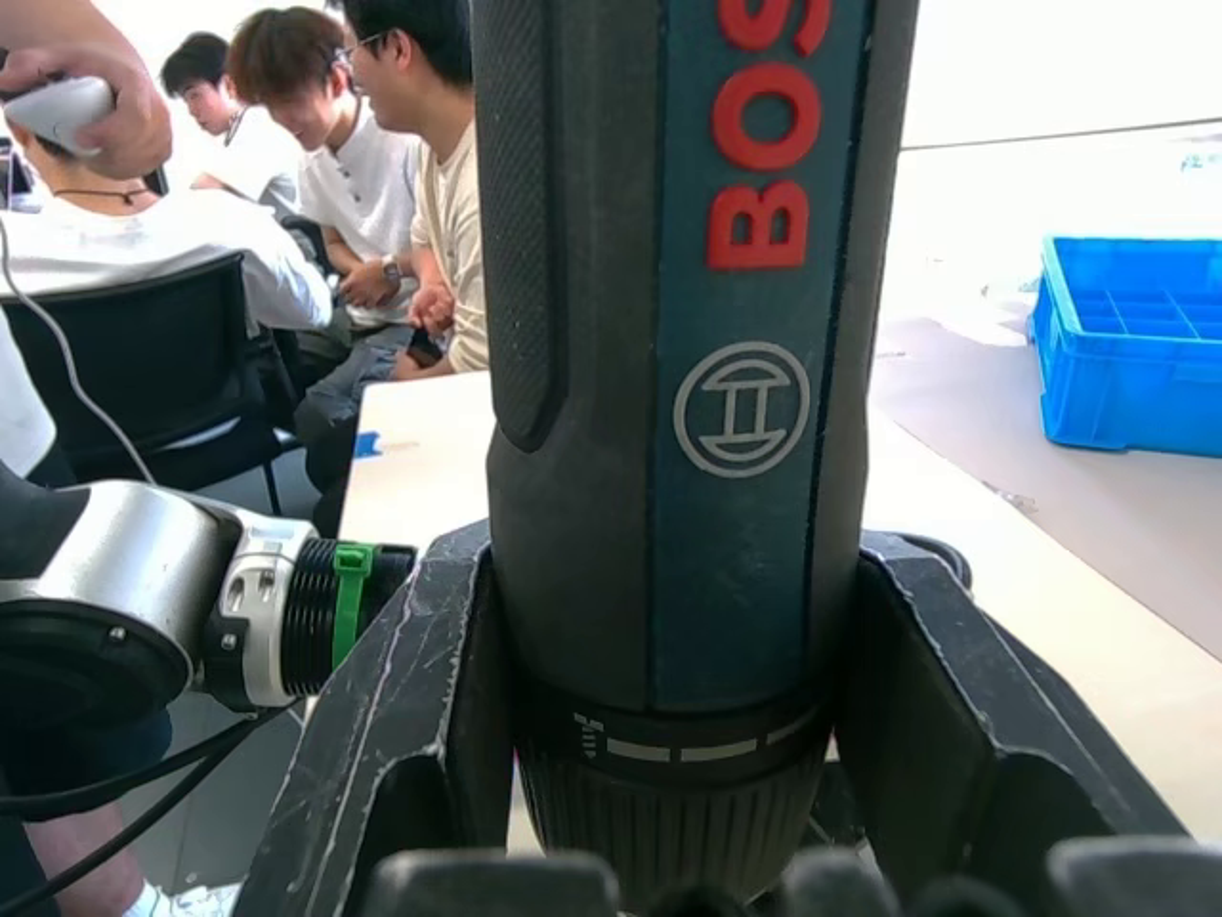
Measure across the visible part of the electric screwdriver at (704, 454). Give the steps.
Physical size ≈ 3.4 cm
Edges: (489, 454), (865, 454)
Size in the image = 865 − 489 = 376 px
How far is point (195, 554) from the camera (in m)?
0.257
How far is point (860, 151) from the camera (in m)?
0.057
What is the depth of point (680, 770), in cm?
7.3
